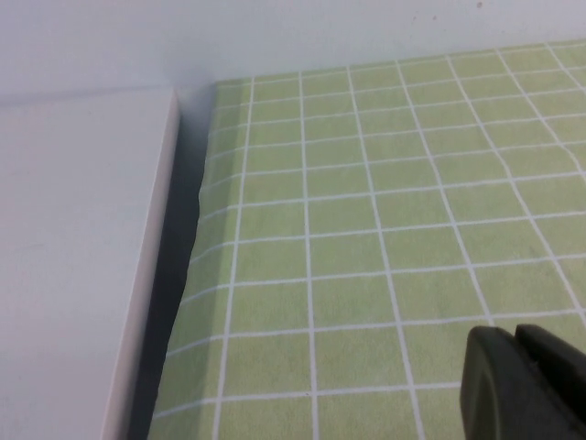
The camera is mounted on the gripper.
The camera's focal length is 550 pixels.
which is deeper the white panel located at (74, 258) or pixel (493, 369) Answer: the white panel located at (74, 258)
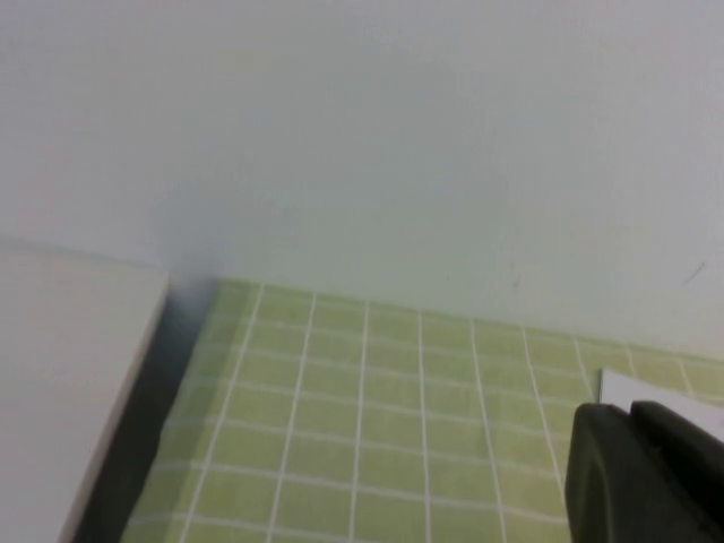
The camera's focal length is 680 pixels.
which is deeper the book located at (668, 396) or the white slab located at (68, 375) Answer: the book
